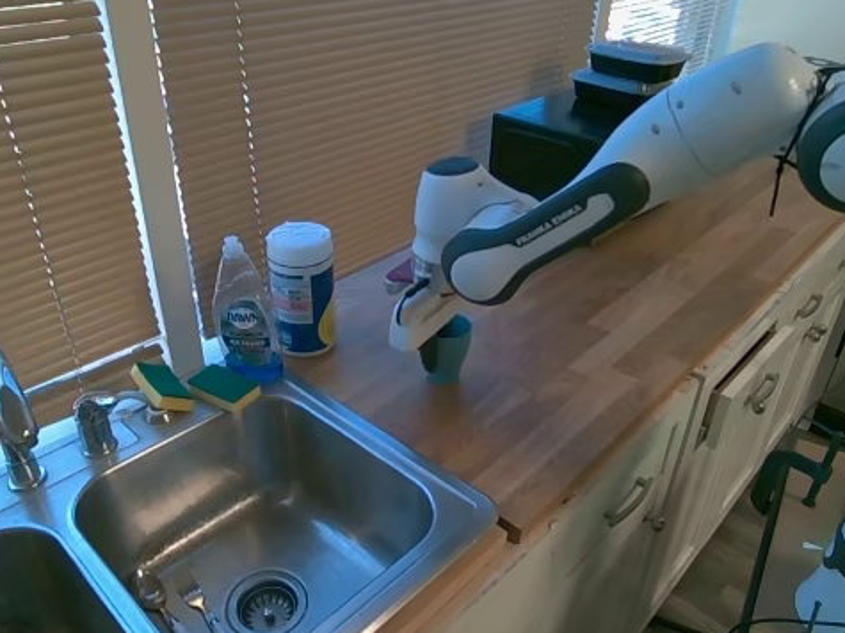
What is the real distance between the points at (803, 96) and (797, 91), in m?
0.008
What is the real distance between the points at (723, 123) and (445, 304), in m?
0.445
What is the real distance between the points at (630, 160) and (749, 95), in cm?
11.9
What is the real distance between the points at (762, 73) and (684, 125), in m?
0.078
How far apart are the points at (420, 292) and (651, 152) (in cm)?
35.9
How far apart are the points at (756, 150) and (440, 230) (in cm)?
36.9
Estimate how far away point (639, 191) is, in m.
0.736
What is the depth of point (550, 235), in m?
0.788
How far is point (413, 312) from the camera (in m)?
0.967
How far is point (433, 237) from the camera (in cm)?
94.3
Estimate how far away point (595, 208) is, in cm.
75.7
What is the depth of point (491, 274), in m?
0.829
